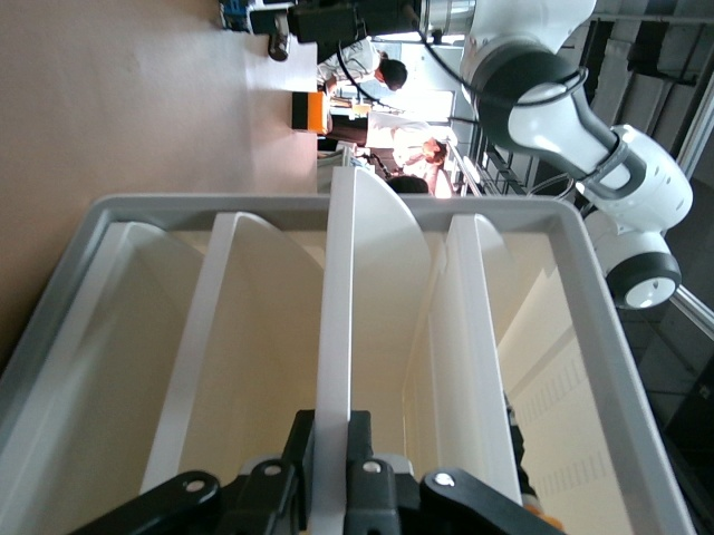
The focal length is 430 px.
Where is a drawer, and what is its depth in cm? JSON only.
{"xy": [336, 333], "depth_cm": 16.8}
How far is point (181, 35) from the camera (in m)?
0.36
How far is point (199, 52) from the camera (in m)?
0.40
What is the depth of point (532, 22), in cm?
47.2
